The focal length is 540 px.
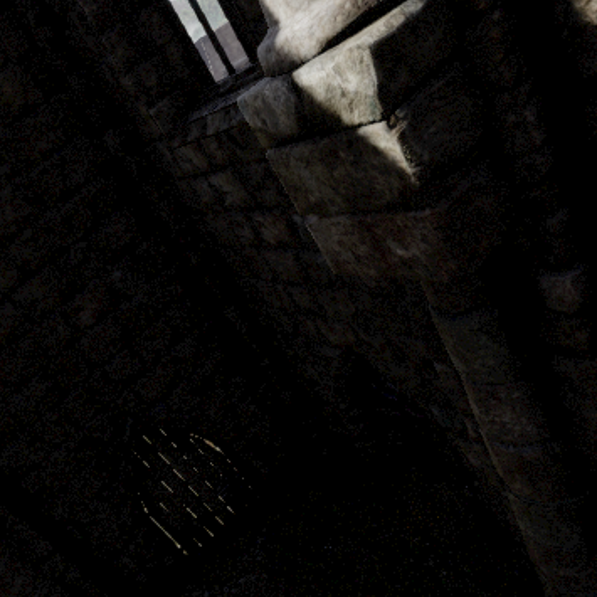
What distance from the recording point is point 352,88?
2379mm

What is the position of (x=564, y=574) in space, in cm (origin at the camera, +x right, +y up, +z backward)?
(221, -234, -474)

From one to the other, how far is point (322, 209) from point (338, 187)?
0.86ft

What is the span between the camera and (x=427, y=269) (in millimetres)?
2905

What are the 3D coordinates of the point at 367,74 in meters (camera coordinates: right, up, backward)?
(0.26, 0.89, -2.29)

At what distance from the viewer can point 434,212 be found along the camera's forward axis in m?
2.62

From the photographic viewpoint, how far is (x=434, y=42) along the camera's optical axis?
2.45 metres

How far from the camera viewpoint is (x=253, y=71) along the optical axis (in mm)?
4483

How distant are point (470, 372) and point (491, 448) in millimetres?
906

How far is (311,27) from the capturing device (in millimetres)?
2475

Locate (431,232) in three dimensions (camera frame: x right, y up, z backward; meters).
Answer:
(0.61, 0.30, -2.70)

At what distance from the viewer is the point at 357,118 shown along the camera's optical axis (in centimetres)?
248

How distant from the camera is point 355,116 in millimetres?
2477

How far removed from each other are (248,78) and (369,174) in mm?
2261

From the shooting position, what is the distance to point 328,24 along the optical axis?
7.98 ft

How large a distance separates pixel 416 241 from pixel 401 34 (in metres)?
0.93
